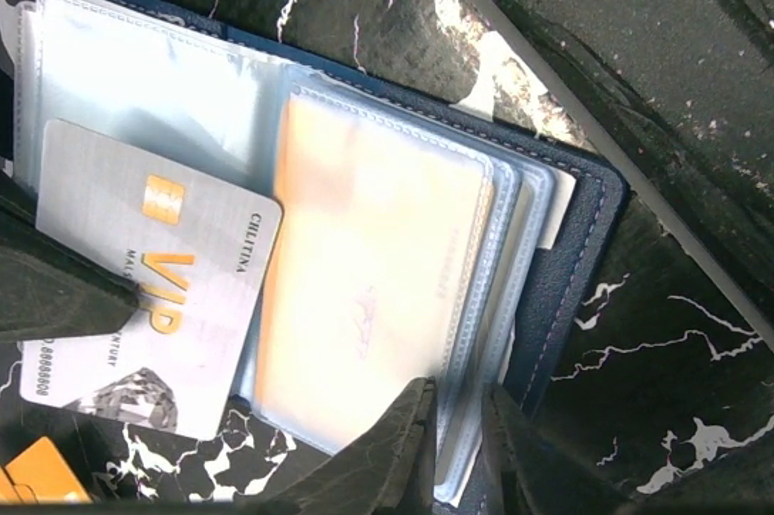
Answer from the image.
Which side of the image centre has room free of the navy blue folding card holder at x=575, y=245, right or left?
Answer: Left
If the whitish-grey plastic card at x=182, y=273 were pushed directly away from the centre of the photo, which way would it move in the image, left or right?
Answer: Left
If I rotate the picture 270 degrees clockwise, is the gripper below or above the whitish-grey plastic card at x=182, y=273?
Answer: Above
